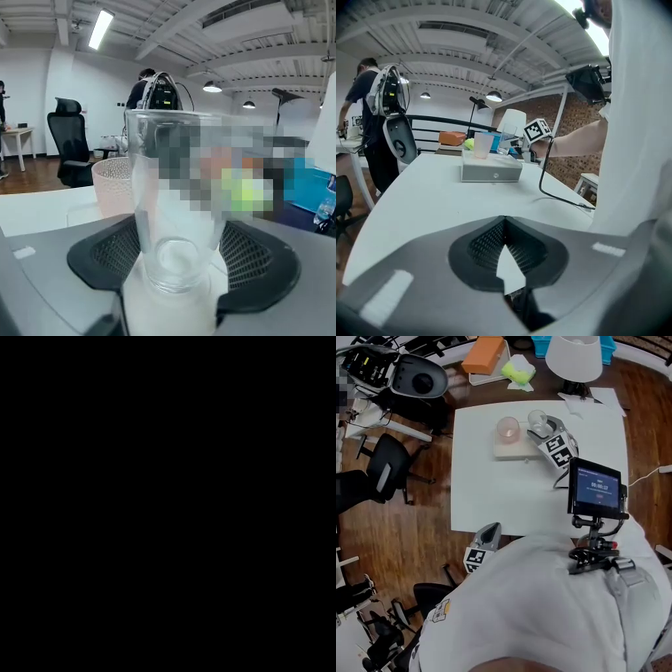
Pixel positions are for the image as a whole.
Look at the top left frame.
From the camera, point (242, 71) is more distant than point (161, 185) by eleven feet.
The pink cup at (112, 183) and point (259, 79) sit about nineteen feet from each other.
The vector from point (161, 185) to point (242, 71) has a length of seventeen feet.
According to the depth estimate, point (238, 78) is thirteen feet from the camera.
